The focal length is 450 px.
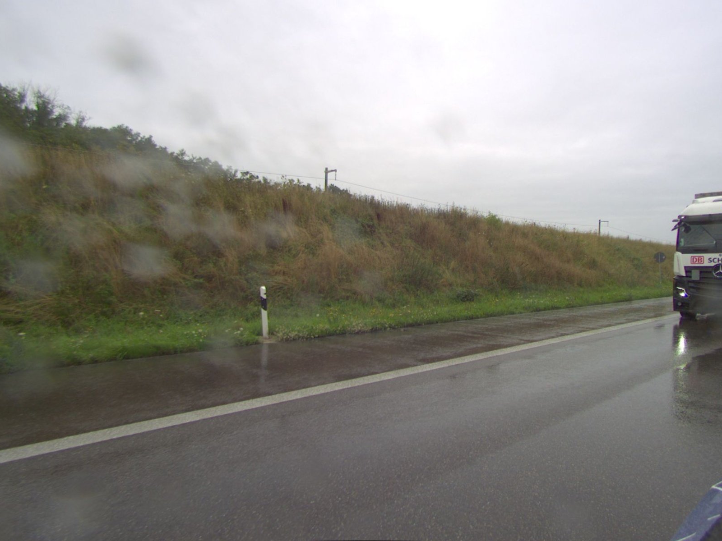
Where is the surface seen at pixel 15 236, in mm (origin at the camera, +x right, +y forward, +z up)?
(-8410, 11030, 811)

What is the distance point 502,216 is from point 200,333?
944 inches

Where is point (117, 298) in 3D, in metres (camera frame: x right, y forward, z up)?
(-5.78, 10.71, -0.65)

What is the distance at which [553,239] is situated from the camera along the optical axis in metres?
29.3

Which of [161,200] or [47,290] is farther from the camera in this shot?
[161,200]

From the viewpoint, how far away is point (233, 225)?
47.2 feet

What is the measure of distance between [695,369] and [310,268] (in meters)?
11.8

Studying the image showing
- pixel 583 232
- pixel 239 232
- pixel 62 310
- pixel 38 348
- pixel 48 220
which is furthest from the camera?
pixel 583 232

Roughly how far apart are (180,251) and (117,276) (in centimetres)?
223

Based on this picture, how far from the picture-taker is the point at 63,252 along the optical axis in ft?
33.5

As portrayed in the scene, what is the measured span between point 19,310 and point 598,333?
1245cm

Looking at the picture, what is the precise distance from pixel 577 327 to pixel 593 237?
29857mm

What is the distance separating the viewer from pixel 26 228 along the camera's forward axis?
38.4 feet

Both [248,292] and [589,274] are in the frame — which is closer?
[248,292]

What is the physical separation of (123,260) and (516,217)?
2628 centimetres

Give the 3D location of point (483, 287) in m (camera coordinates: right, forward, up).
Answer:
(5.44, 19.70, -0.71)

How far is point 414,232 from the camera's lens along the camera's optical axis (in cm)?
2199

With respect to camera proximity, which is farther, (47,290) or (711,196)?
(711,196)

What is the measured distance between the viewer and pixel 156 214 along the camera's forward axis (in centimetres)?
1411

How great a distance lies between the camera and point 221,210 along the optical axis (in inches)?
607

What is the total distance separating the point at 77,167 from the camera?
1453cm

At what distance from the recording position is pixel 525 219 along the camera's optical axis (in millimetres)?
33233

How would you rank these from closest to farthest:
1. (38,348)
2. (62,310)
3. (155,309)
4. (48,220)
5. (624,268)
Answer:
(38,348) → (62,310) → (155,309) → (48,220) → (624,268)
